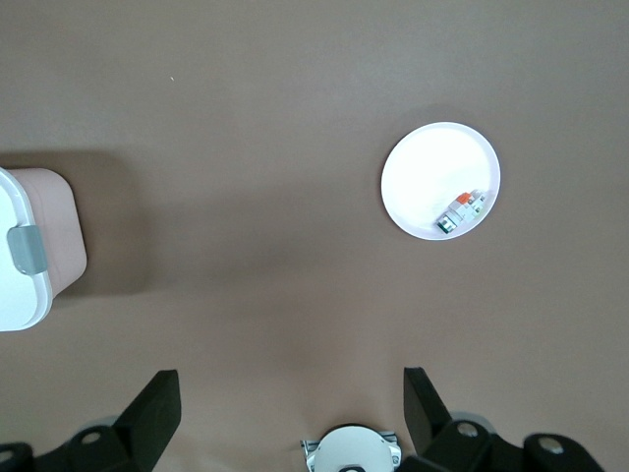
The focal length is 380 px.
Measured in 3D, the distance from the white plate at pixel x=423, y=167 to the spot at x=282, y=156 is 0.222 metres.
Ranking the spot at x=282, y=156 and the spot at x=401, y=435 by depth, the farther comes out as the spot at x=401, y=435.
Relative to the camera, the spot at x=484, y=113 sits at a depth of 0.577 metres.
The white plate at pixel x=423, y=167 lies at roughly 0.597 metres from the camera.
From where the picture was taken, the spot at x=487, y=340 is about 0.681 metres away.
